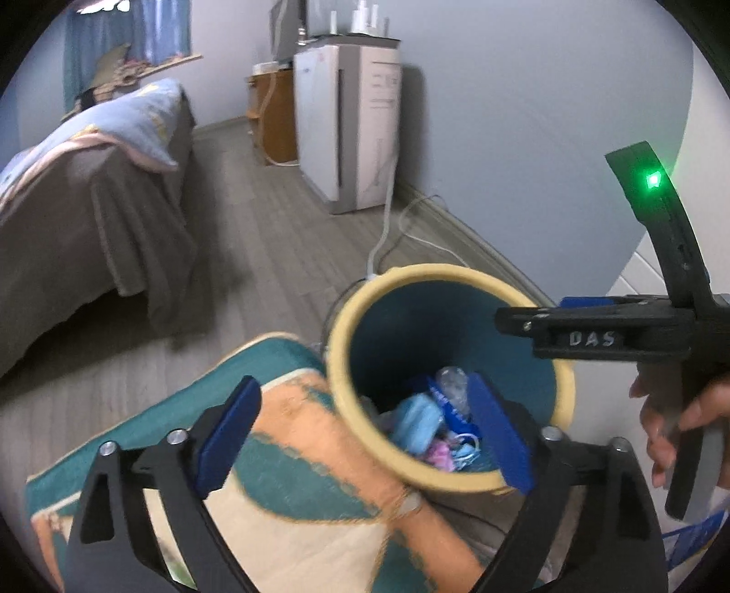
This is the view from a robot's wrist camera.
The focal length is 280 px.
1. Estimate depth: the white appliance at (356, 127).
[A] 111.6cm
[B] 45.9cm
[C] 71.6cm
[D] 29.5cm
C
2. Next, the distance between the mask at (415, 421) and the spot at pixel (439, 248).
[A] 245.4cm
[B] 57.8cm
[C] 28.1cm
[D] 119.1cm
B
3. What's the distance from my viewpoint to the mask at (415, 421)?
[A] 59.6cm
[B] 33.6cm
B
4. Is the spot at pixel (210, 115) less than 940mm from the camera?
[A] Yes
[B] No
B
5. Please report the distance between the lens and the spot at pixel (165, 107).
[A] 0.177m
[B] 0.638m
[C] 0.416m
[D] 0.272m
B
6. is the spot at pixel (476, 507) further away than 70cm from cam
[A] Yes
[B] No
B
